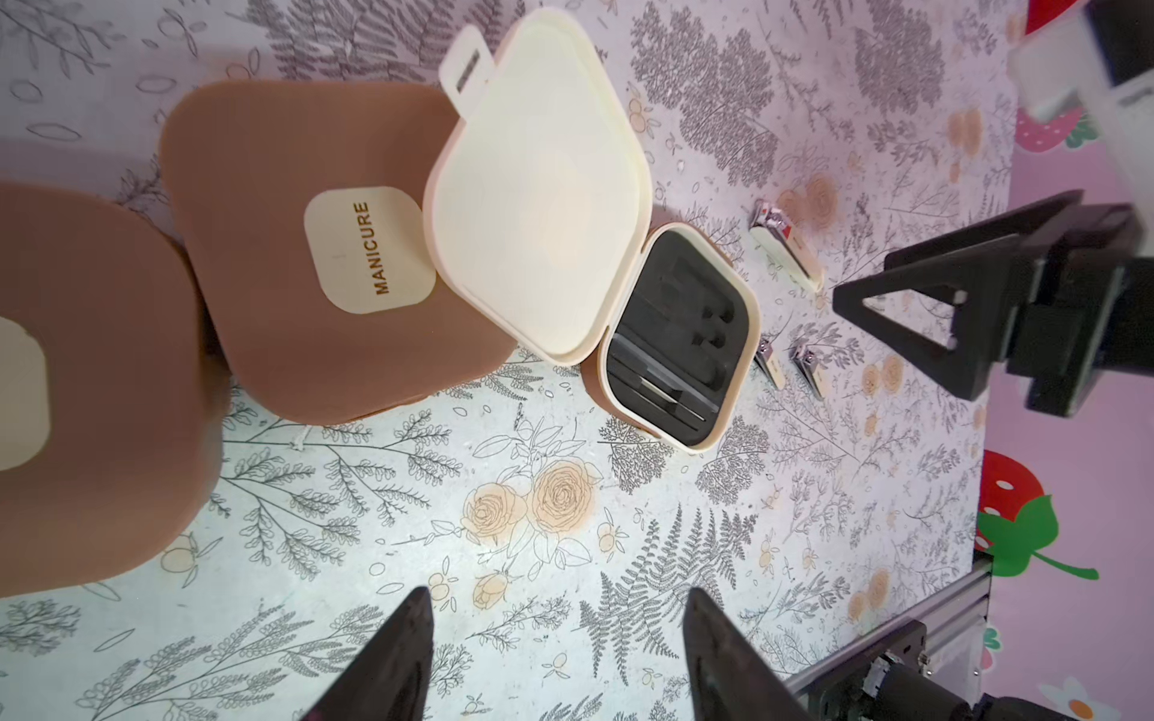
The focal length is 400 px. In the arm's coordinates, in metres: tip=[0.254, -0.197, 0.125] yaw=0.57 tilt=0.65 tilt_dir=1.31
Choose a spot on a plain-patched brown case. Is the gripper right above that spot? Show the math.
Plain-patched brown case: at (93, 435)
Going straight down, the gripper lands at: (451, 479)
Gap right in the image ≈ -0.106 m
Gap up in the image ≈ 0.033 m
Image right, in the arm's axes = (cos(yaw), sin(yaw)) = (cos(0.57), sin(0.57)) = (0.842, 0.540)
Image up, in the arm's axes = (-sin(yaw), cos(yaw)) = (-0.540, 0.842)
Move = gap right * image right + gap up * image up = -0.106 * (0.842, 0.540) + 0.033 * (-0.540, 0.842) = (-0.107, -0.029) m
New position = tip + move = (0.254, -0.197) + (-0.107, -0.029) = (0.147, -0.226) m
Length of the move = sqrt((-0.107)^2 + (-0.029)^2) = 0.111 m
Lined up (within 0.02 m)? 0.111 >= 0.02, so no
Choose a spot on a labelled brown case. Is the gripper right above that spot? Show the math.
Labelled brown case: at (261, 187)
Going straight down, the gripper lands at: (451, 479)
Gap right in the image ≈ -0.064 m
Gap up in the image ≈ 0.104 m
Image right, in the arm's axes = (cos(yaw), sin(yaw)) = (cos(0.57), sin(0.57)) = (0.842, 0.540)
Image up, in the arm's axes = (-sin(yaw), cos(yaw)) = (-0.540, 0.842)
Move = gap right * image right + gap up * image up = -0.064 * (0.842, 0.540) + 0.104 * (-0.540, 0.842) = (-0.110, 0.053) m
New position = tip + move = (0.254, -0.197) + (-0.110, 0.053) = (0.144, -0.144) m
Length of the move = sqrt((-0.110)^2 + 0.053^2) = 0.122 m
Lined up (within 0.02 m)? 0.122 >= 0.02, so no
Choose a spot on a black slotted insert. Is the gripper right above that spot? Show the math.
Black slotted insert: at (681, 311)
Going straight down, the gripper lands at: (451, 479)
Gap right in the image ≈ 0.126 m
Gap up in the image ≈ 0.076 m
Image right, in the arm's axes = (cos(yaw), sin(yaw)) = (cos(0.57), sin(0.57)) = (0.842, 0.540)
Image up, in the arm's axes = (-sin(yaw), cos(yaw)) = (-0.540, 0.842)
Move = gap right * image right + gap up * image up = 0.126 * (0.842, 0.540) + 0.076 * (-0.540, 0.842) = (0.065, 0.132) m
New position = tip + move = (0.254, -0.197) + (0.065, 0.132) = (0.319, -0.065) m
Length of the move = sqrt(0.065^2 + 0.132^2) = 0.147 m
Lined up (within 0.02 m)? 0.147 >= 0.02, so no
